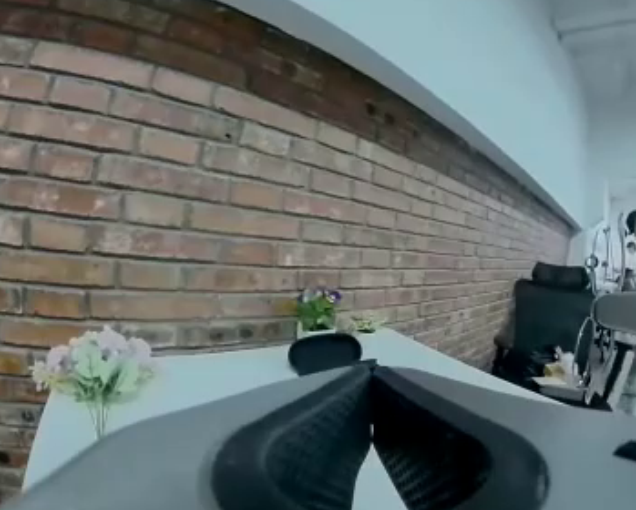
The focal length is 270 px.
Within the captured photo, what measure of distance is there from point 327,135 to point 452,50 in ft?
1.55

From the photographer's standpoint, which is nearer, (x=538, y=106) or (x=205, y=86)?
(x=205, y=86)

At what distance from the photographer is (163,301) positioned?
508 mm

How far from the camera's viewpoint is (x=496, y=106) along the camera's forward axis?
0.78 meters

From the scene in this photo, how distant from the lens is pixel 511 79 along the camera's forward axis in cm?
82.6

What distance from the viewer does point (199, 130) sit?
488 mm

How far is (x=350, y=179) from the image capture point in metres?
0.68

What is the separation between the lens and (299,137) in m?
0.59

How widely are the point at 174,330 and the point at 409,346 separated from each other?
1.838 feet

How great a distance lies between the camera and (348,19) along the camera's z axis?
438mm

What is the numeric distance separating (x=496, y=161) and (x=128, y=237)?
1262 mm

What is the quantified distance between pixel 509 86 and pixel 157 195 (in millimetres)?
1252

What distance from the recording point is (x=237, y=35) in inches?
18.72

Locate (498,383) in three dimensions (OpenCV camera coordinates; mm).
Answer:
(383, 294, 498)

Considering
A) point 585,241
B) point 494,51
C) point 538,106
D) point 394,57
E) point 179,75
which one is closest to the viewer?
point 179,75

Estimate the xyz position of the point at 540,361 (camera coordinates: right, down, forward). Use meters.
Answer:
(1.079, 0.565, 1.061)

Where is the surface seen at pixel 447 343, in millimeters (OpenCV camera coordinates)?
(539, 390, 1068)

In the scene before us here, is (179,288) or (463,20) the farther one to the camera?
(463,20)

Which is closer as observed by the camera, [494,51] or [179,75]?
[179,75]

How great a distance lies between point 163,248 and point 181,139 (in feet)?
0.67

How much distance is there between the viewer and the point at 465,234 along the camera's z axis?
1.02 meters

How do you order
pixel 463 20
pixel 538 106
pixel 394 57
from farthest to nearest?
pixel 538 106 → pixel 463 20 → pixel 394 57

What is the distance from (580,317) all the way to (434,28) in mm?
1569
